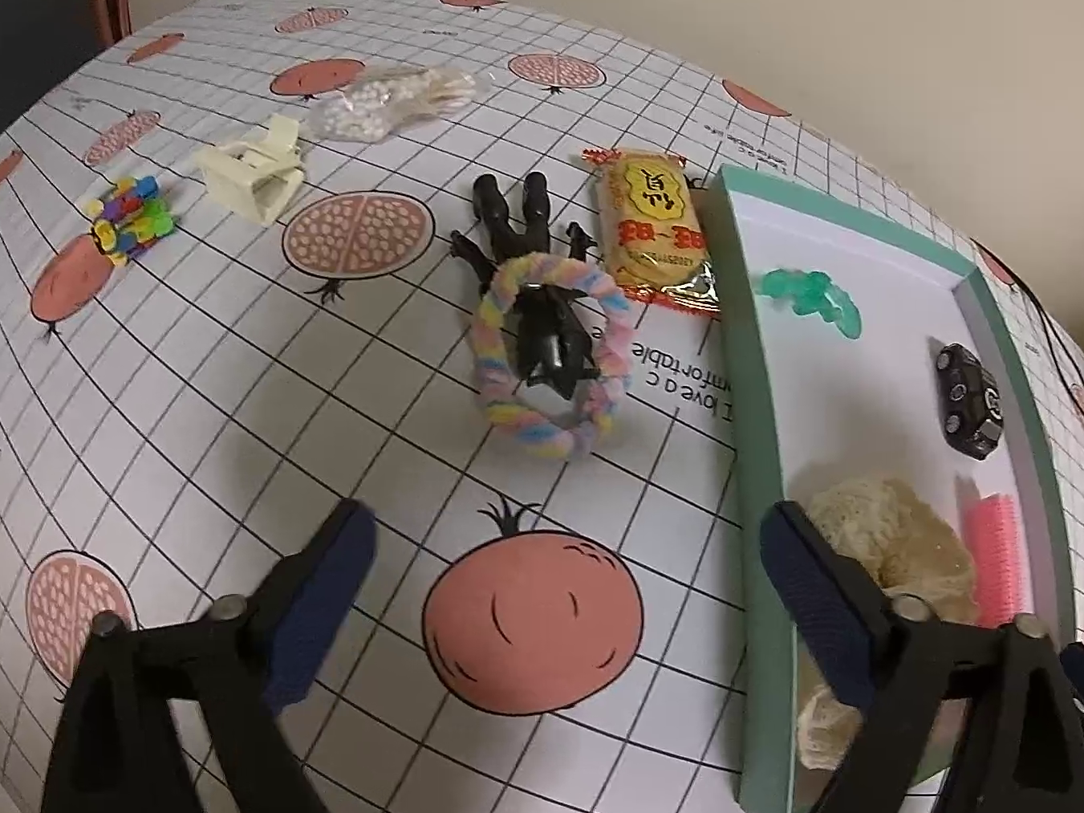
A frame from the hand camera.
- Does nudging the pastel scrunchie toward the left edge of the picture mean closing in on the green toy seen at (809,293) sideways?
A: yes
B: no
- B
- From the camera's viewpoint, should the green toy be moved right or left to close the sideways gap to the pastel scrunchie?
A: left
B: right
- A
